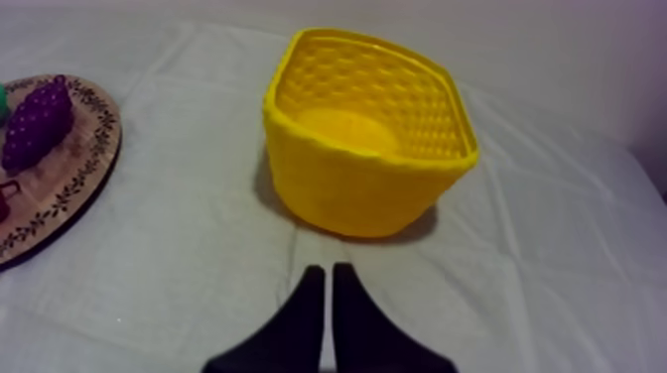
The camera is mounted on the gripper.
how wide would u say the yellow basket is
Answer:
About 159 millimeters
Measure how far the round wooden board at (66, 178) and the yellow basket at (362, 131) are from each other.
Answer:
About 335 millimeters
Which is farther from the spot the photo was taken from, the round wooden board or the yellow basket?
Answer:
The yellow basket
